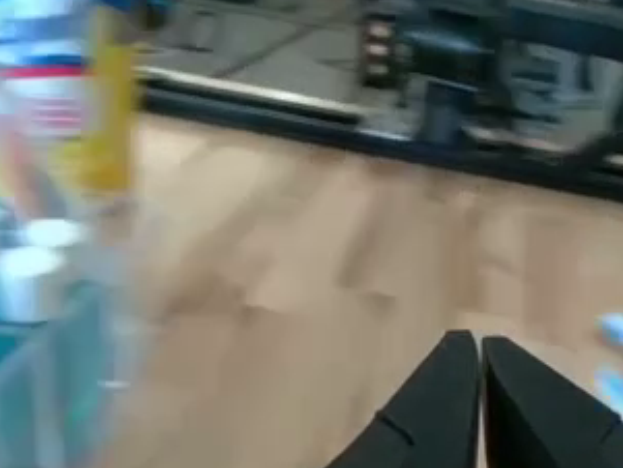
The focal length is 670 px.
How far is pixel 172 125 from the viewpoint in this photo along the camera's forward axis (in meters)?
0.716

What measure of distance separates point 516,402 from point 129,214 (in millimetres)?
474

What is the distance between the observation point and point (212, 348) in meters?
0.383

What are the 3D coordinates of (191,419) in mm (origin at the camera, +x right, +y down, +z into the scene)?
(-56, 89, 332)

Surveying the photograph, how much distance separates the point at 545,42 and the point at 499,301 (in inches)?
25.72

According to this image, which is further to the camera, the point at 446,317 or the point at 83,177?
the point at 83,177

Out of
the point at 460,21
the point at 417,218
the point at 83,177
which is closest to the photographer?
the point at 83,177

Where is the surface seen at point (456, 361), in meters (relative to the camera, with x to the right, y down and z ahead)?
(0.020, 0.018, 0.092)

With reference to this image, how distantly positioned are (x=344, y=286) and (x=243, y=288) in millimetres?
67

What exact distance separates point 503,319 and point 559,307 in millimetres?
51

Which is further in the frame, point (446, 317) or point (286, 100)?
point (286, 100)

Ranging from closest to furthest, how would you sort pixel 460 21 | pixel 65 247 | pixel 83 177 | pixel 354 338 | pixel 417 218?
pixel 65 247 → pixel 354 338 → pixel 83 177 → pixel 417 218 → pixel 460 21

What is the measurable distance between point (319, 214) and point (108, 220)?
158 millimetres

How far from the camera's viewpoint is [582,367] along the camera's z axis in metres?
0.389

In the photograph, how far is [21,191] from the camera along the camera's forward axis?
332mm

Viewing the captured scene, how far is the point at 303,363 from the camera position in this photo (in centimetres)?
37.6

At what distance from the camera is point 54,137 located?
1.553 feet

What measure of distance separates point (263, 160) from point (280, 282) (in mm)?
223

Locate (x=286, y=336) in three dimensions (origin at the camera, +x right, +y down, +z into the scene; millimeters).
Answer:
(-13, 60, 398)

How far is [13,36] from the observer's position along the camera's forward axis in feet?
1.457

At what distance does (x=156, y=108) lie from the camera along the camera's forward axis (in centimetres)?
74.7

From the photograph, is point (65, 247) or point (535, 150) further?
point (535, 150)

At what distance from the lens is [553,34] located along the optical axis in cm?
96.1
